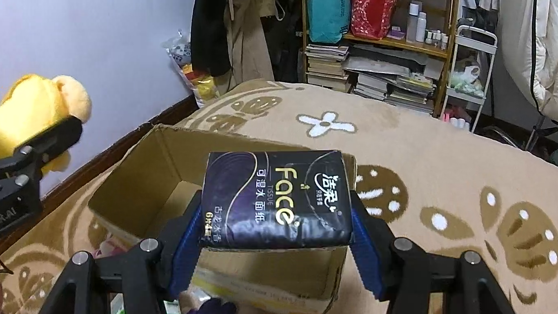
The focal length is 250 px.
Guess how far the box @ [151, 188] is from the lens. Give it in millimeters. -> 296 millimeters
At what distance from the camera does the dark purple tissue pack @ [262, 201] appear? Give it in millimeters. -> 96 millimeters
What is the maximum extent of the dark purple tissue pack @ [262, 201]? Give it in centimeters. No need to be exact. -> 6 centimeters
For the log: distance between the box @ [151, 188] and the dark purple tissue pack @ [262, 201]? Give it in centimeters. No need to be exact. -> 26 centimeters
